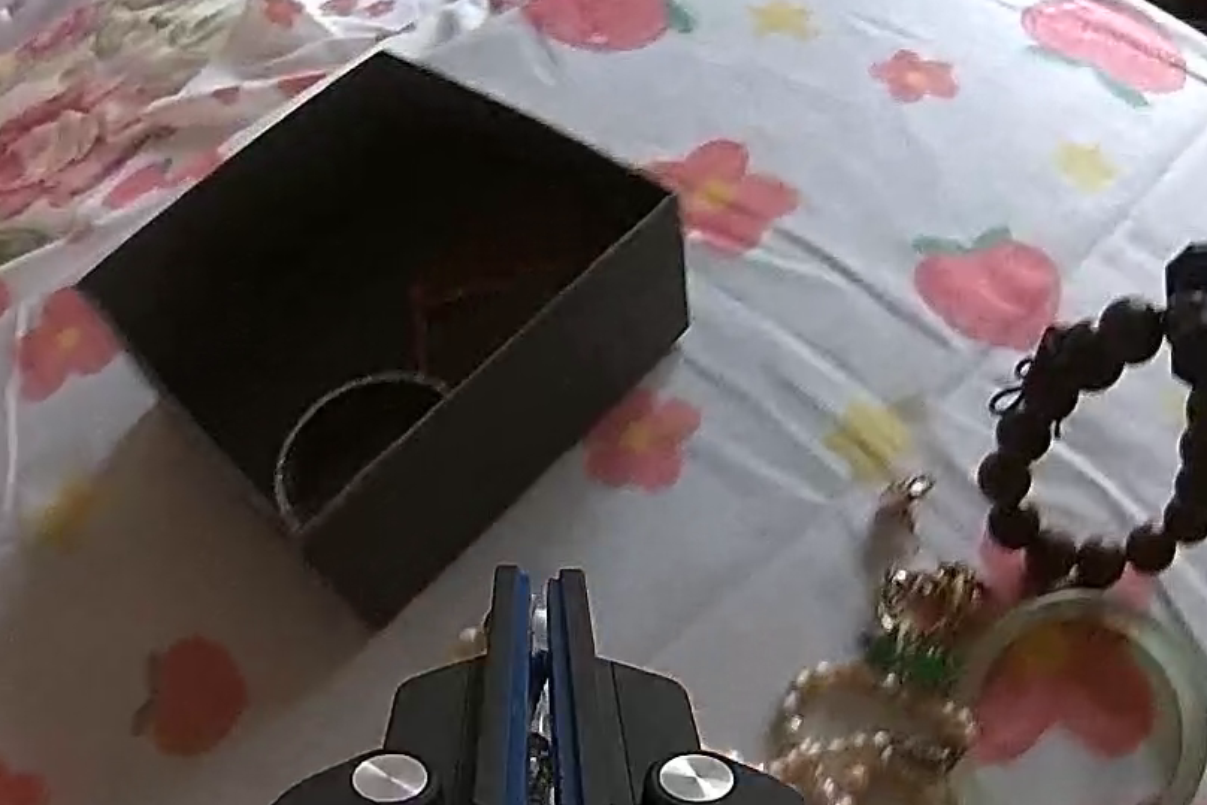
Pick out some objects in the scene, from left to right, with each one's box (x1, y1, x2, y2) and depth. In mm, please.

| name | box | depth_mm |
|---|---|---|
| black open box | [84, 52, 689, 627] | 316 |
| silver bangle | [272, 370, 448, 535] | 264 |

